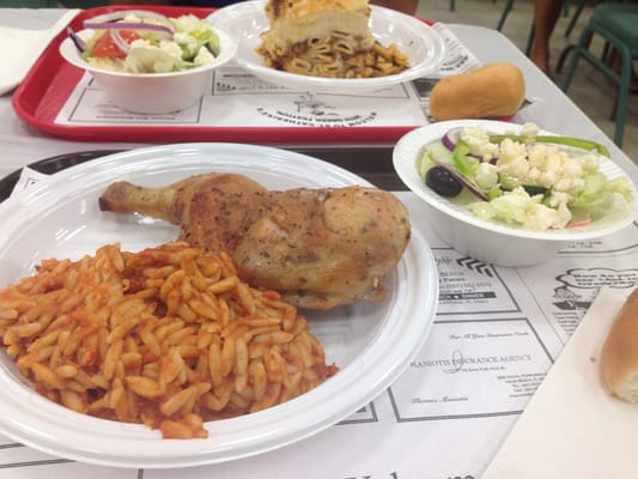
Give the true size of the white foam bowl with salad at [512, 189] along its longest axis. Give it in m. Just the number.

0.162

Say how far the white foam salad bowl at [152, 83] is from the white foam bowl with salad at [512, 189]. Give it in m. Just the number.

0.287

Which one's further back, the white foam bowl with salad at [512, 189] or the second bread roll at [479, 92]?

second bread roll

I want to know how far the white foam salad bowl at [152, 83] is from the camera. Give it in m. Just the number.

0.609

